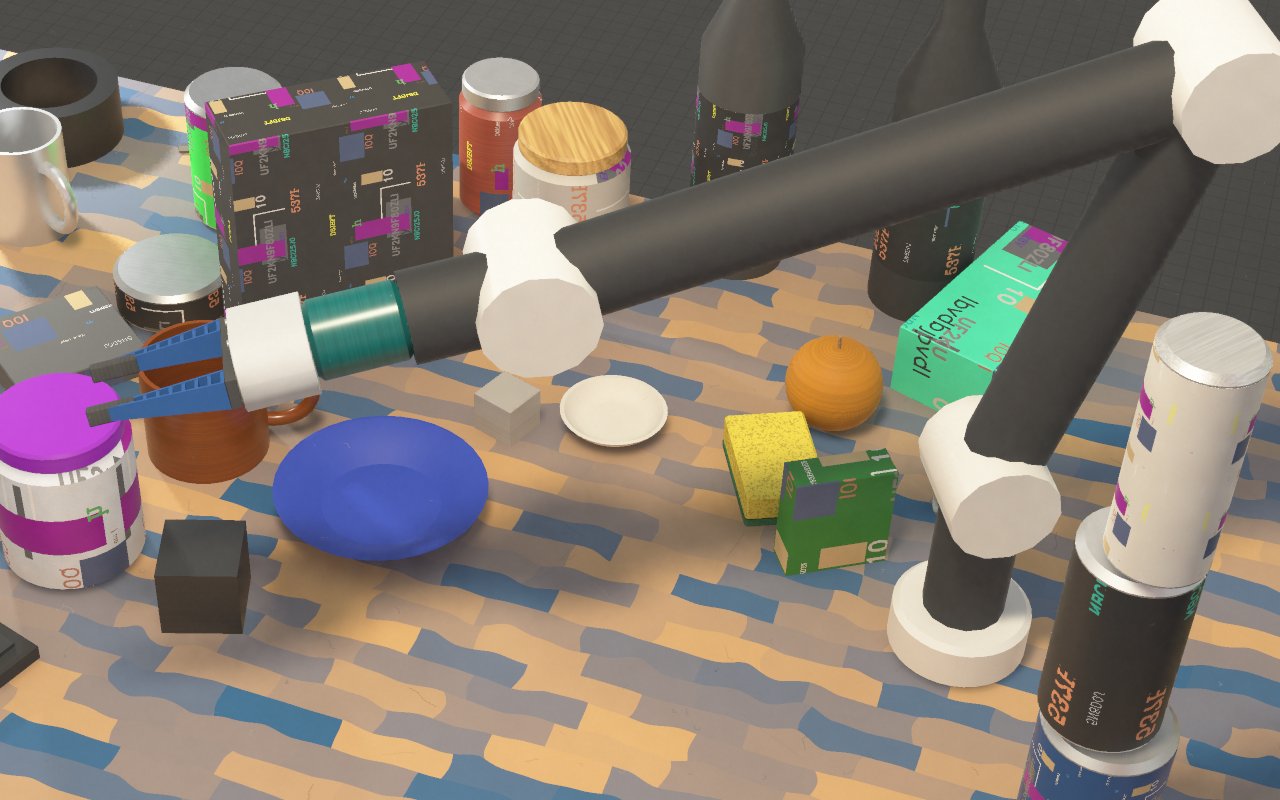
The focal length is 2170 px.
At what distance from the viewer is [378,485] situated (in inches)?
57.63

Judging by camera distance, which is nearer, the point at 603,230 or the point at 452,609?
the point at 603,230

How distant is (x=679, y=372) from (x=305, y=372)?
19.82 inches

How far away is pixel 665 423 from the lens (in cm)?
153.4

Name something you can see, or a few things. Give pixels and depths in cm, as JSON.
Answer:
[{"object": "box", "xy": [64, 338], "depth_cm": 153.6}]

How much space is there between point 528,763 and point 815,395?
14.01 inches

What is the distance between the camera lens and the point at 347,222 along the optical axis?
1.48 m

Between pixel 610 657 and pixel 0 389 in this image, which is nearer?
pixel 610 657

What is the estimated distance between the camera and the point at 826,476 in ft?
4.53

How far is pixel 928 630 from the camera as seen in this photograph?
134.2cm

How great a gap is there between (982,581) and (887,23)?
8.298ft

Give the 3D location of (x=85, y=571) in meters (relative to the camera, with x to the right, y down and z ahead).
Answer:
(-0.349, 0.108, 1.366)

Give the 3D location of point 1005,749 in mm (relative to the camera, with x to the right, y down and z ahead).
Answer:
(222, 212, 1317)

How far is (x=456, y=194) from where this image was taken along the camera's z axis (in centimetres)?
173.7

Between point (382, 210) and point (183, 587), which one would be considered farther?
point (382, 210)

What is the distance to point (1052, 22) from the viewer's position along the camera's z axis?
147.65 inches

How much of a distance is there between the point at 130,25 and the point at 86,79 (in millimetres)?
1889

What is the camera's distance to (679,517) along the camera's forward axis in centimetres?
146.0
